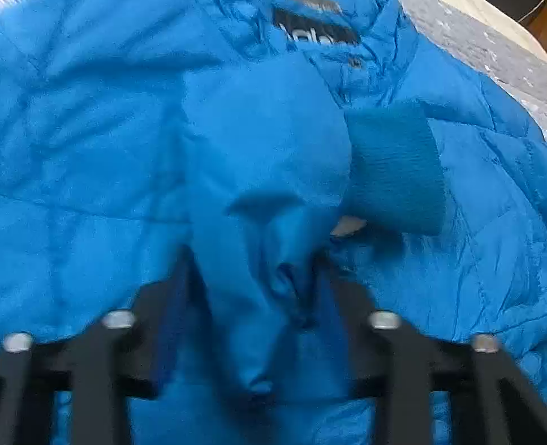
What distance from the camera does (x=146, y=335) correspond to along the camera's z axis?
0.078 metres

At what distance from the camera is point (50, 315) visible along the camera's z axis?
0.108 metres

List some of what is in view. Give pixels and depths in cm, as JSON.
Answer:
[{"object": "bright blue puffer jacket", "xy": [67, 162], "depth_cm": 13.2}, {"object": "black label", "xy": [318, 28], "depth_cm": 22.5}]

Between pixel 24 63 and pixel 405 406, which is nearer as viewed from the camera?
pixel 405 406

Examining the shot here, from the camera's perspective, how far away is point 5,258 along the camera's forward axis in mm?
107

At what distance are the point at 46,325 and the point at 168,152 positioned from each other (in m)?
0.093

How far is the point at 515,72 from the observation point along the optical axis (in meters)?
0.386

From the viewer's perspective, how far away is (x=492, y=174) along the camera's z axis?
8.35 inches

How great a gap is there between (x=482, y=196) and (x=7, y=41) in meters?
0.303

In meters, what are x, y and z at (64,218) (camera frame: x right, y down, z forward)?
(-0.085, 0.001, 0.124)

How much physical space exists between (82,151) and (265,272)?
0.098 meters

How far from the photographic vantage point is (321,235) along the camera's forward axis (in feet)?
0.363

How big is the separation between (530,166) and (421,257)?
0.166 m

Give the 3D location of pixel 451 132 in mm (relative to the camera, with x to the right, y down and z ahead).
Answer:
(125, -58, 215)

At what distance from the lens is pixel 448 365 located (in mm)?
73

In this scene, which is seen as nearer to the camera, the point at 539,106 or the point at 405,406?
the point at 405,406

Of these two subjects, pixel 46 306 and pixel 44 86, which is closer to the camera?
pixel 46 306

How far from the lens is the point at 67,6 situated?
150 mm
